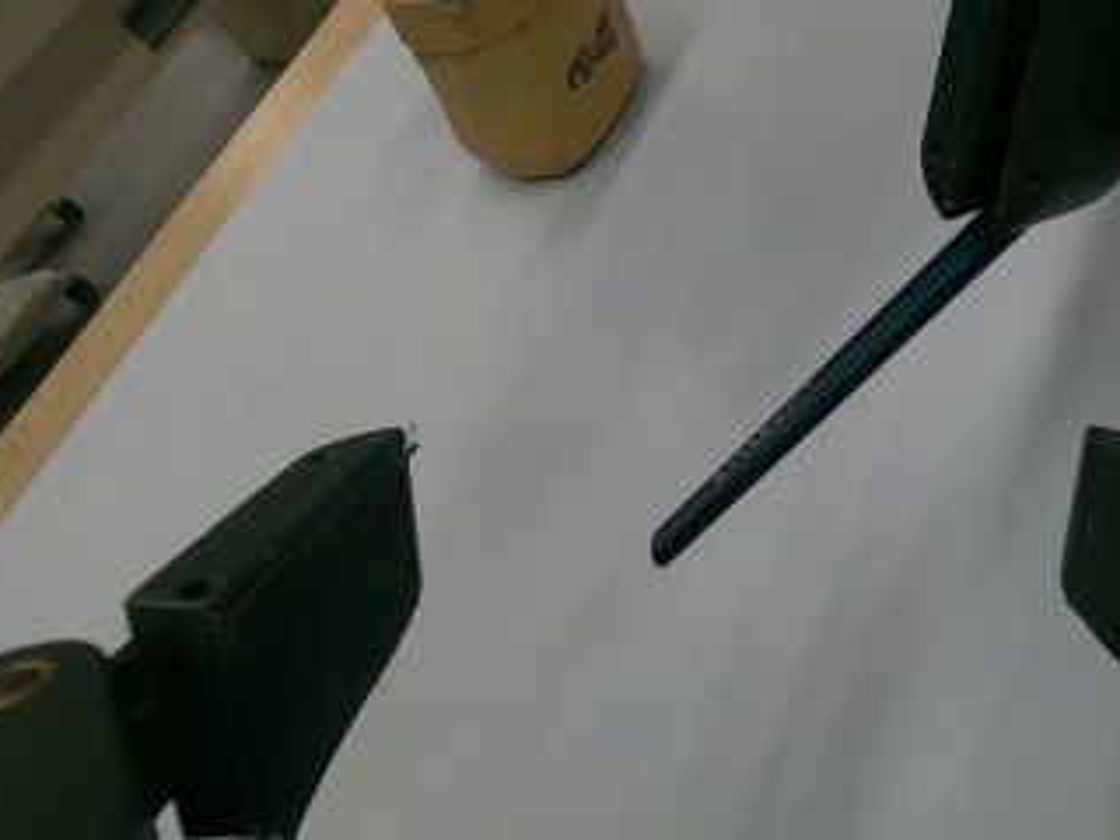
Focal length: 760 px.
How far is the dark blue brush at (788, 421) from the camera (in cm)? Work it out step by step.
Actual size ≈ 7.8 cm
Edge pixels: (652, 550), (989, 234)
Size in the image = √((989 − 652)² + (550 − 234)²) = 462 px
Distance = focal length × actual size ÷ size in the image = 760 × 7.8 ÷ 462 = 12.8 cm
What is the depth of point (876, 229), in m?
0.236
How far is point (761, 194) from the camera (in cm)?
26.0
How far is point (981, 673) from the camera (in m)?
0.172
